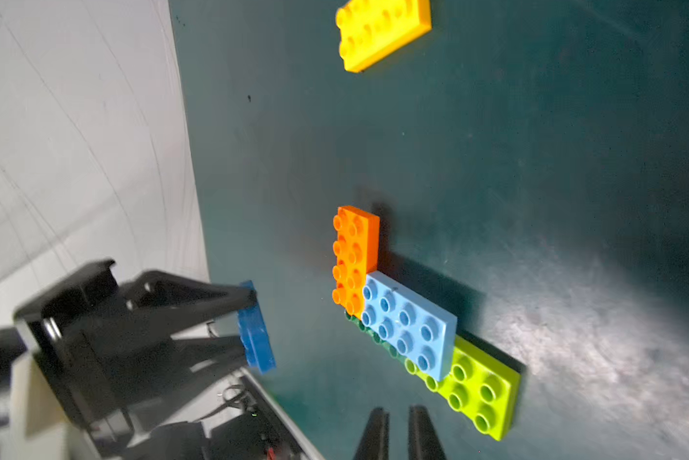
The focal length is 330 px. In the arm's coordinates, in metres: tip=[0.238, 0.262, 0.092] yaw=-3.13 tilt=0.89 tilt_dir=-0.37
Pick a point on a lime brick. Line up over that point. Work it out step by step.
Lime brick: at (482, 394)
Where the gripper would land: (525, 342)
Error right in the image ≈ -0.012 m
Error up in the image ≈ -0.026 m
Image right, in the arm's axes = (cos(yaw), sin(yaw)) = (cos(-3.13), sin(-3.13)) = (-1.000, -0.012)
Image up, in the arm's axes = (-sin(yaw), cos(yaw)) = (0.012, -1.000)
Move = error right × image right + error up × image up = -0.012 × (-1.000, -0.012) + (-0.026) × (0.012, -1.000) = (0.012, 0.026) m
New position = tip + move = (0.238, 0.262) + (0.012, 0.026) = (0.250, 0.288) m
Distance to move = √(0.012² + 0.026²) = 0.029 m
Lined up before moving (within 0.02 m)? 0.029 ≥ 0.02, so no
